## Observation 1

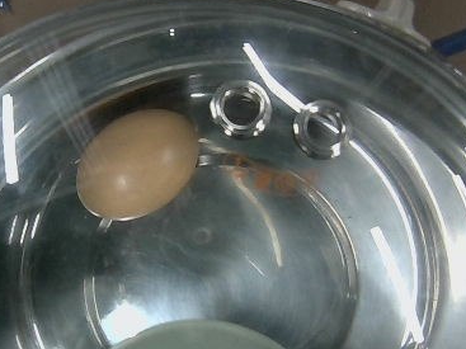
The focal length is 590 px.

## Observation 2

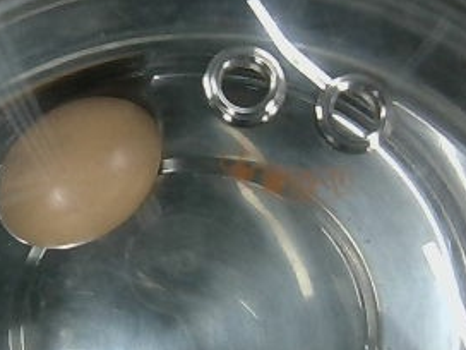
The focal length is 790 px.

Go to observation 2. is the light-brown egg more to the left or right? left
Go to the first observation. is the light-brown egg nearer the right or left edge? left
